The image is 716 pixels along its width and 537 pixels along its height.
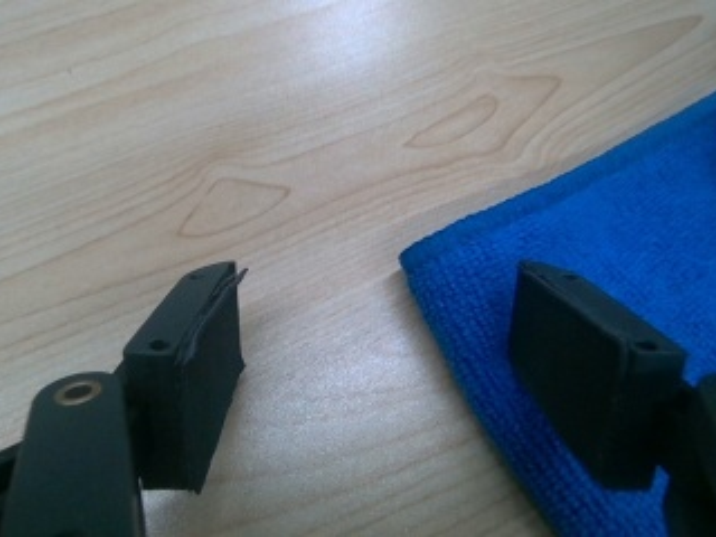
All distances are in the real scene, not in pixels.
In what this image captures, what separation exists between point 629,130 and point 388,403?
11.7 cm

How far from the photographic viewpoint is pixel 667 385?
0.223 ft

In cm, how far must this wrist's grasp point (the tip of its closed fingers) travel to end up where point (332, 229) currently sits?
2.4

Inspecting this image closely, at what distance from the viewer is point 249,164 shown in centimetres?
13.4

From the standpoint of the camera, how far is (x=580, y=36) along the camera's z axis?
175 millimetres

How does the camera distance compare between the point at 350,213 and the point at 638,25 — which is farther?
the point at 638,25

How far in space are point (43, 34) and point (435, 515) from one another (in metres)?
0.176

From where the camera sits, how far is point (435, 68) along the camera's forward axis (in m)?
0.160

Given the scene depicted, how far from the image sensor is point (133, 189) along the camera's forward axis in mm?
125

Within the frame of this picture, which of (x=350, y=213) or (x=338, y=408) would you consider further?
(x=350, y=213)

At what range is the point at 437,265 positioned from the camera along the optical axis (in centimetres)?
10.1

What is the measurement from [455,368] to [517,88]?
0.337ft

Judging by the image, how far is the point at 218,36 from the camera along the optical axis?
0.506 ft

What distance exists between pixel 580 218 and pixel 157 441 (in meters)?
0.105

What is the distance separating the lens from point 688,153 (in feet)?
0.464

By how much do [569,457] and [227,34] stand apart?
152 millimetres

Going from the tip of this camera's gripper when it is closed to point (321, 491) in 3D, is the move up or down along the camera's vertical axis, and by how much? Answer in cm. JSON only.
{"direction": "down", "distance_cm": 3.9}

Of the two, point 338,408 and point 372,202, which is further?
point 372,202

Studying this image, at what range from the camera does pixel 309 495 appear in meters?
0.099

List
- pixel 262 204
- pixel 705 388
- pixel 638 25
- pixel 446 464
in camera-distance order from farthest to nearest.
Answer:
pixel 638 25 → pixel 262 204 → pixel 446 464 → pixel 705 388

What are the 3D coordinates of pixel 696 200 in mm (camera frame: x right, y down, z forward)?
(88, -18, 132)

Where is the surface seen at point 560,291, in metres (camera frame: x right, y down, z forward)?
(0.033, 0.004, 0.083)

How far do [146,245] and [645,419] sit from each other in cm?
10.9

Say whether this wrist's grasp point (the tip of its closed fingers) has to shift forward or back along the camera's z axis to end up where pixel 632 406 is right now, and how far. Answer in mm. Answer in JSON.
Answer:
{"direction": "back", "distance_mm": 45}

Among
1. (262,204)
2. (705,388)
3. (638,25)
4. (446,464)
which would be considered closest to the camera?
(705,388)

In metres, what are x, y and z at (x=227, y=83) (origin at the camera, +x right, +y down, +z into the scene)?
(-0.040, -0.056, 0.146)

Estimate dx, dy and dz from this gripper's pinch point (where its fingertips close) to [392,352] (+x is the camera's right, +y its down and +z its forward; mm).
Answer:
(6, 12, 1)
